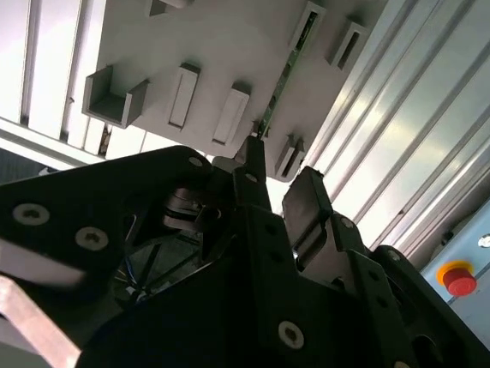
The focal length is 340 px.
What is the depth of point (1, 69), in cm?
31.0
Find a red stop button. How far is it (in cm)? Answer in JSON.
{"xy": [460, 284], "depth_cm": 33.8}
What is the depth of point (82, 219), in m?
0.07
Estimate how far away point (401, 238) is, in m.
0.39
